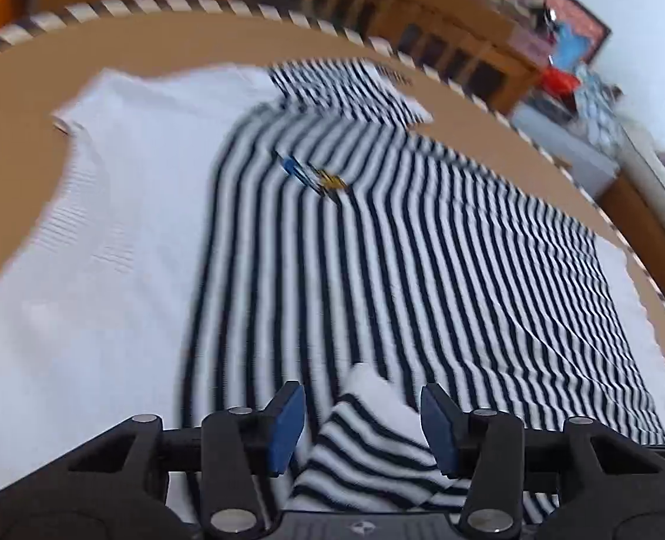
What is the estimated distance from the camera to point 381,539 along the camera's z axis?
0.054 meters

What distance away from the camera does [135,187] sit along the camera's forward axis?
23.0 centimetres

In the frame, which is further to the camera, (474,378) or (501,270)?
(501,270)

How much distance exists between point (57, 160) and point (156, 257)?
0.321ft

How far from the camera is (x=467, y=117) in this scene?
548 mm

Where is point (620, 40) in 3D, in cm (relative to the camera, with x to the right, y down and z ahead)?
(104.3, -87.2, 119.8)

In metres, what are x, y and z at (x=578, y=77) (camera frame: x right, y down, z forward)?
(0.787, -0.639, 1.165)

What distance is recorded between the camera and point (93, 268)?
18.7 cm

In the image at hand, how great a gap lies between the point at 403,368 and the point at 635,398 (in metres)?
0.252

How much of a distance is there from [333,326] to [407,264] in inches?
3.32

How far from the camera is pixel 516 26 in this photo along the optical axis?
793 mm

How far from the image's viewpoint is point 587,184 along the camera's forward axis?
4.144 feet

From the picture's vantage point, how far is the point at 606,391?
296 mm

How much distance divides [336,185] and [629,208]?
4.376 feet

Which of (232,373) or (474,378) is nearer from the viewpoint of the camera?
(232,373)

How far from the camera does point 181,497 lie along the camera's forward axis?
137 mm

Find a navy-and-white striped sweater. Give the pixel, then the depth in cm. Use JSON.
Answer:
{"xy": [418, 255], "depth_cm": 30.0}

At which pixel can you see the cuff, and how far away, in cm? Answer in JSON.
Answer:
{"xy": [377, 402], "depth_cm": 20.2}

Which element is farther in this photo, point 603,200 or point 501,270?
point 603,200
